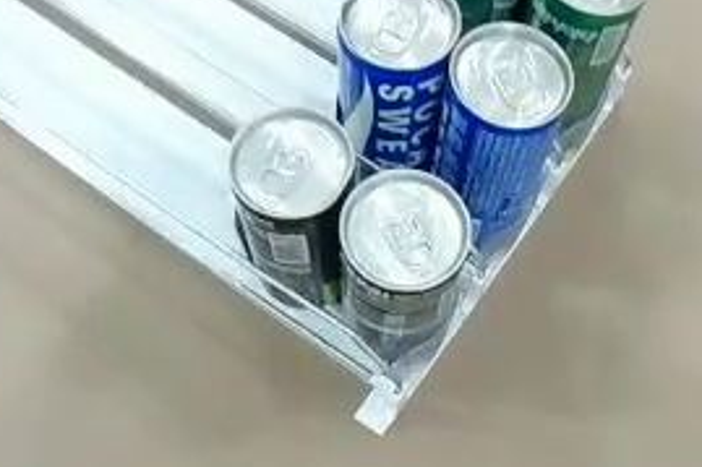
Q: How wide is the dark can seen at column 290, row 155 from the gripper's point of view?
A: The width of the dark can seen at column 290, row 155 is 4.1 centimeters.
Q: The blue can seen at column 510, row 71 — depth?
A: The distance from the camera to the blue can seen at column 510, row 71 is 38.1 centimeters.
